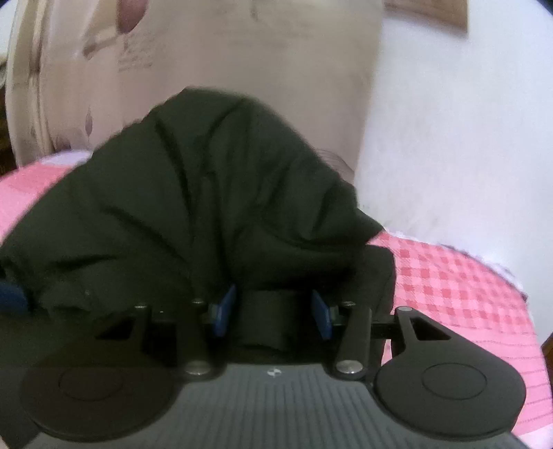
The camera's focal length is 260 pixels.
am i right that the pale curtain located at (x=207, y=52) is further from camera than the pink checked bed cover located at (x=449, y=294)
Answer:
Yes
distance camera the point at (x=363, y=173)
I need it in centimetres. Tell me briefly.
Answer:
Approximately 36.1 cm.
Estimate the distance that separates the pink checked bed cover located at (x=449, y=294) and the pale curtain located at (x=207, y=52). I need it in centimetres. Tell me briefly.
Answer:
Roughly 47.9 cm in a straight line.
Please give distance of the point at (x=298, y=127) from the point at (x=363, y=173). I need it in centimetres. Tell me briefly.
Answer:
11.6 cm or so.
How far back from the lens is the point at (x=280, y=226), in centimetres? Tell me briefly.
Answer:
13.5 cm from the camera.
What distance is the point at (x=410, y=257) from the camera at, in centimetres? Tell me briefly.
Answer:
Around 28.3 cm.
What's the range from the camera to the point at (x=430, y=234), in centimetres? Tell me briefly.
Answer:
Looks like 36.2 cm.
From this vantage point, how far off is the point at (x=298, y=127), in centimetres? Tell me briefly.
Answer:
Depth: 34.5 cm.
